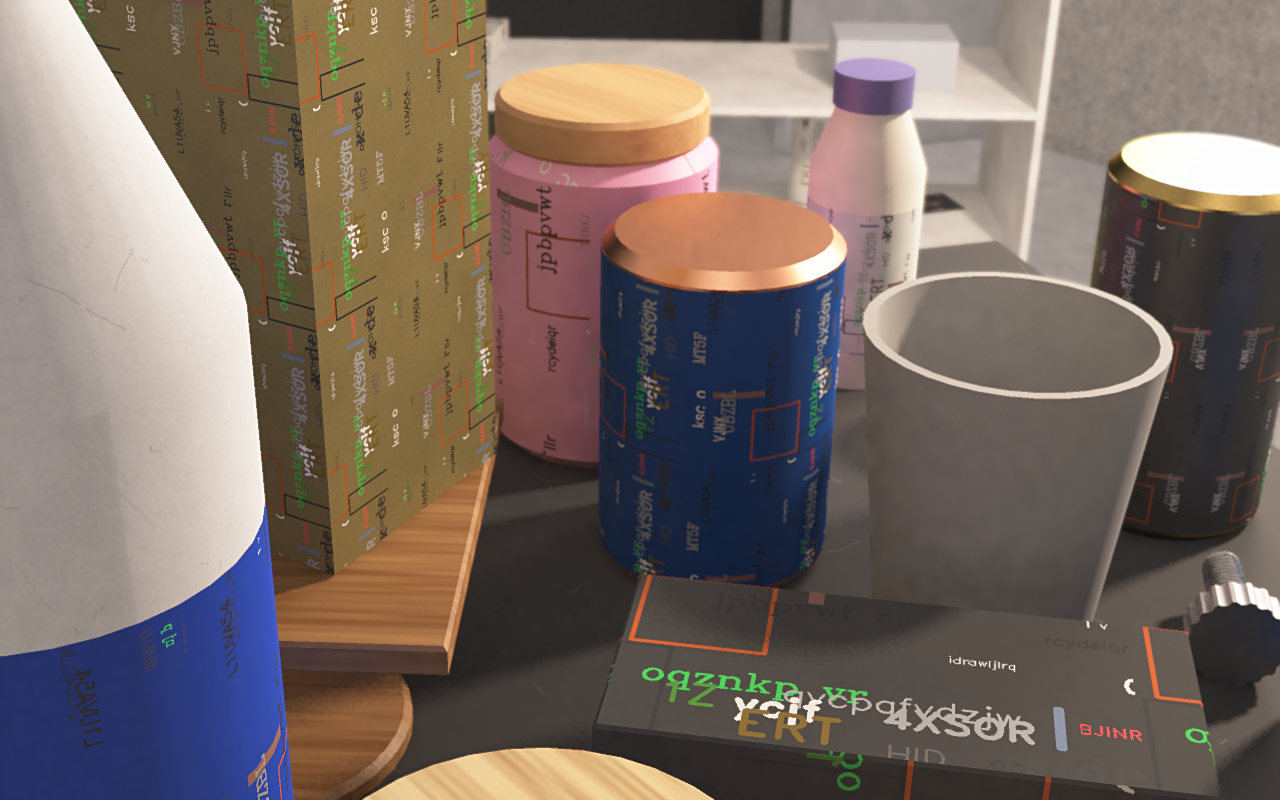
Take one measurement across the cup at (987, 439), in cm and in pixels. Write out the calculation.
Physical size: about 7.0 cm
Edge pixels: (866, 427), (1141, 456)
Size in the image = sqrt((1141 - 866)^2 + (456 - 427)^2) = 277 px
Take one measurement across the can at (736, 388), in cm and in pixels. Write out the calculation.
Physical size: about 7.1 cm
Edge pixels: (600, 378), (835, 396)
Size in the image = sqrt((835 - 600)^2 + (396 - 378)^2) = 236 px
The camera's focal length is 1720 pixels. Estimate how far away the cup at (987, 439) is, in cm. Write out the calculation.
Depth = focal length * physical size / size in the image = 1720 * 7.0 / 277 = 43.5 cm
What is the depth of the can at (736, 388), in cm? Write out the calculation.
Depth = focal length * physical size / size in the image = 1720 * 7.1 / 236 = 51.7 cm
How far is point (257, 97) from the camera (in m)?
0.358
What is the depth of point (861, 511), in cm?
58.5
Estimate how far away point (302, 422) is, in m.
0.390
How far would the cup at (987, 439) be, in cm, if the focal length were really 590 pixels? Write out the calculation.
Depth = focal length * physical size / size in the image = 590 * 7.0 / 277 = 14.9 cm
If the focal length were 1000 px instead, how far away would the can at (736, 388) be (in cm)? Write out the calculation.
Depth = focal length * physical size / size in the image = 1000 * 7.1 / 236 = 30.1 cm
